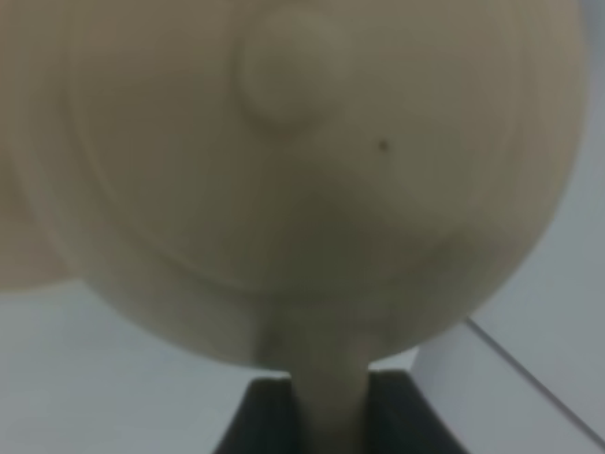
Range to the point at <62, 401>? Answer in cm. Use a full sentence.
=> In camera coordinates, the point at <62, 401> has a depth of 27.7 cm.
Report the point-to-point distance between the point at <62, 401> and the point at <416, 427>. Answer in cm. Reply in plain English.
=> Straight-line distance, the point at <62, 401> to the point at <416, 427>: 20.5 cm.
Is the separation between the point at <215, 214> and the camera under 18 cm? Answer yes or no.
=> yes
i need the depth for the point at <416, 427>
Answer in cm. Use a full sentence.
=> From the viewpoint of this photo, the point at <416, 427> is 9.7 cm away.
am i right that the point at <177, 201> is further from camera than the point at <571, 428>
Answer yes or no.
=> no
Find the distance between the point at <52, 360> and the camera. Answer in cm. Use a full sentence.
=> From the lens, the point at <52, 360> is about 26.4 cm away.
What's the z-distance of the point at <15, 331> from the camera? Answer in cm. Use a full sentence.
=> The distance between the lens and the point at <15, 331> is 24.7 cm.
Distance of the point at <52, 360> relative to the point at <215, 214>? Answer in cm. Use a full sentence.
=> Taking depth into account, the point at <215, 214> and the point at <52, 360> are 15.2 cm apart.
